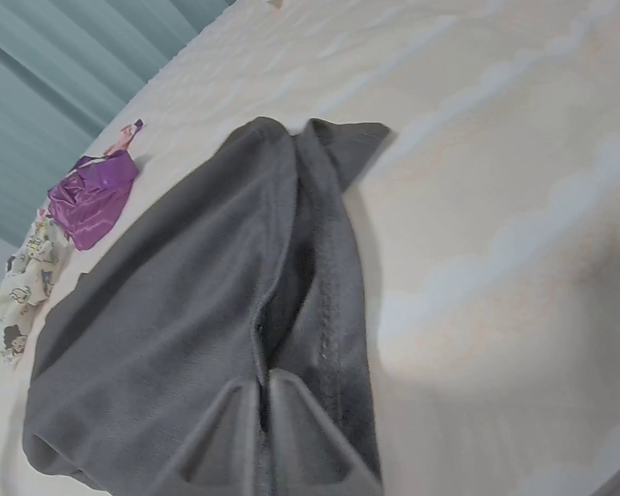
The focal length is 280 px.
Of the spot at pixel (325, 92) and the spot at pixel (476, 388), which sits deeper in the scene? Answer in JSON.

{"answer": "spot at pixel (325, 92)"}

Tell me how far into the scene the spot at pixel (130, 432) sits, measured from the camera. I need it in centimeters. Answer in JSON.

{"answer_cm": 11.5}

Tell me whether the spot at pixel (115, 390) is closer to the camera than the spot at pixel (275, 50). Answer in JSON.

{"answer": true}

what depth is the spot at pixel (490, 330) at
I need it in centimeters. Answer in JSON.

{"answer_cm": 8.7}

how far apart the spot at pixel (115, 390) and the spot at pixel (498, 184)
I need it in centimeters. Answer in JSON.

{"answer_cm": 21.7}

